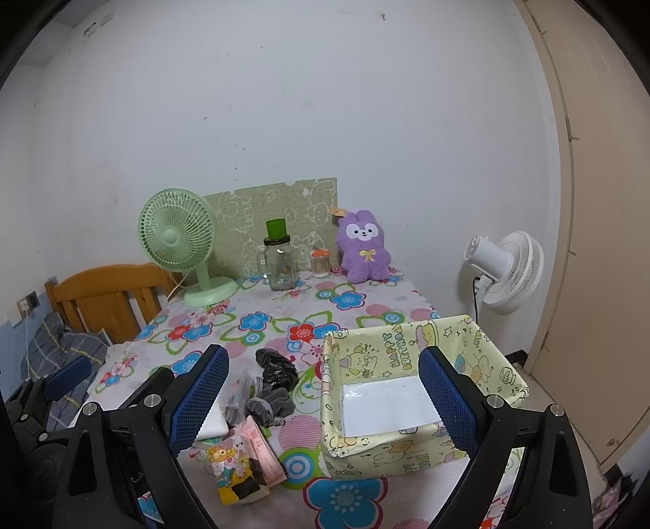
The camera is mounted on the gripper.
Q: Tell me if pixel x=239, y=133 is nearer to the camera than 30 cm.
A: No
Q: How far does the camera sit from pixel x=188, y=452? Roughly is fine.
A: 23 cm
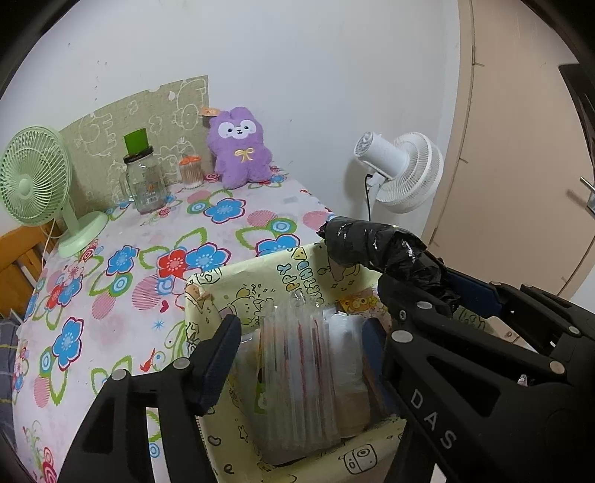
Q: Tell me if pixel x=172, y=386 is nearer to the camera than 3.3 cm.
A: No
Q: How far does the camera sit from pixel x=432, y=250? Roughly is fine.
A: 121 cm
